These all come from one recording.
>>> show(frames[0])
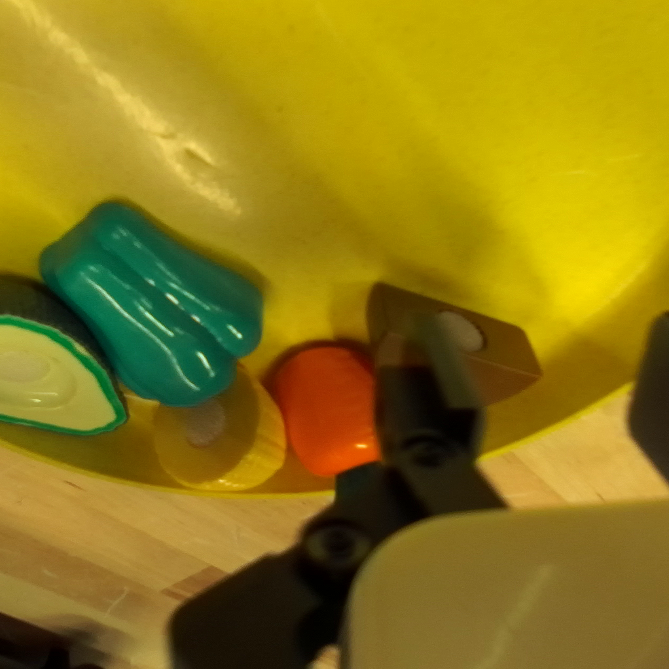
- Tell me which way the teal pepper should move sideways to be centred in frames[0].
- right
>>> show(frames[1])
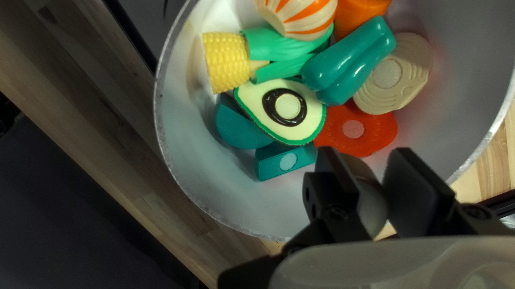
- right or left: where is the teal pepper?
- right
